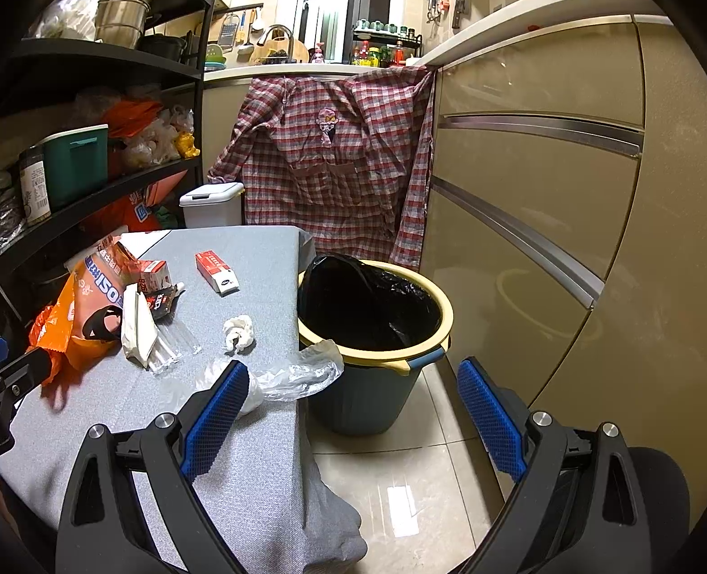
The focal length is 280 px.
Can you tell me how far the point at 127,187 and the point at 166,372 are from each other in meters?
0.572

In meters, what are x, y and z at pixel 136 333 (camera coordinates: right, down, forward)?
(-0.246, 0.052, 0.240)

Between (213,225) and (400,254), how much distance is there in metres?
0.632

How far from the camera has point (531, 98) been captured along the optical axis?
0.272m

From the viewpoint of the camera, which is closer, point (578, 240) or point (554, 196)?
point (578, 240)

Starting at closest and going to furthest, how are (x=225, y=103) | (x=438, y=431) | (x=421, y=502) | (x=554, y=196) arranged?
(x=554, y=196), (x=421, y=502), (x=438, y=431), (x=225, y=103)

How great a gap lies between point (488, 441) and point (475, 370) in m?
0.029

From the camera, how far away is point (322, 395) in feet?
1.527

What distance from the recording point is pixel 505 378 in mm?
377

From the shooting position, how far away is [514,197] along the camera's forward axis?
0.359 meters

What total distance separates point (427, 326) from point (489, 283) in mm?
135

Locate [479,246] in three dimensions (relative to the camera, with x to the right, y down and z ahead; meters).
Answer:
(0.234, -0.075, 0.475)

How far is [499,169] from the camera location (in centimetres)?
39.0

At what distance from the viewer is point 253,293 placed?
0.392 metres

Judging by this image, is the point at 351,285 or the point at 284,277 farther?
the point at 351,285

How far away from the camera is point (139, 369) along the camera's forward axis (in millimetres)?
236

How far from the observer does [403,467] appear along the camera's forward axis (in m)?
0.455

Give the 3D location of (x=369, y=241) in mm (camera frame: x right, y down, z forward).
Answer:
(59, -172, 1043)

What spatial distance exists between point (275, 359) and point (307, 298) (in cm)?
16.9

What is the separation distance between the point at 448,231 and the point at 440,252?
0.065m

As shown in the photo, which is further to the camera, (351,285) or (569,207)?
(351,285)

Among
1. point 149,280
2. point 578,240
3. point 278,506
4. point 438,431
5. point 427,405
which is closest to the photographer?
point 278,506

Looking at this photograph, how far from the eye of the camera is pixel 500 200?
39.7 cm
